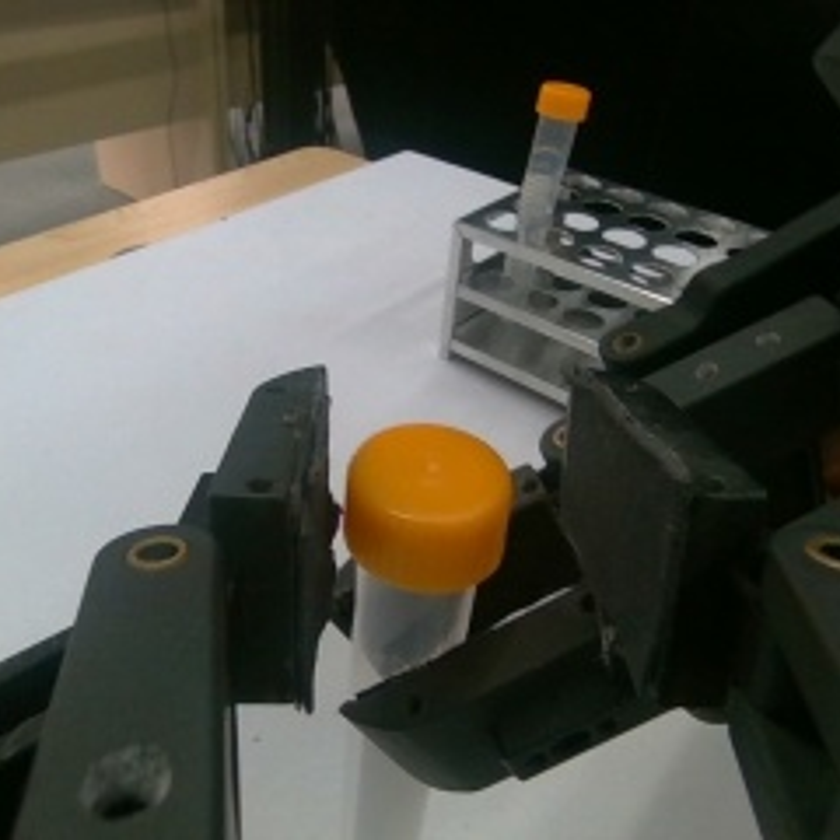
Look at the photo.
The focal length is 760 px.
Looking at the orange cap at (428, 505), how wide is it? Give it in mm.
Around 21 millimeters, I'd say.
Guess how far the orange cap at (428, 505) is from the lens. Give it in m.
That's 0.093 meters.
